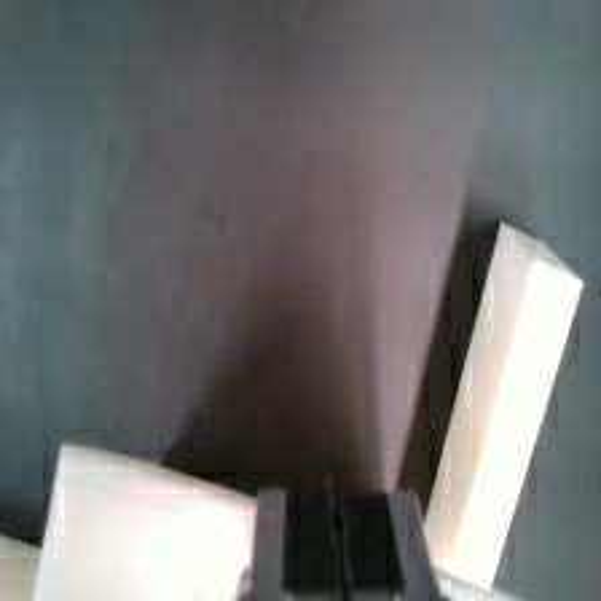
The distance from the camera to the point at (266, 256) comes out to 18.8 cm.
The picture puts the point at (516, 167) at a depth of 18.5 cm.
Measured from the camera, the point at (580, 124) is 18.2 cm away.
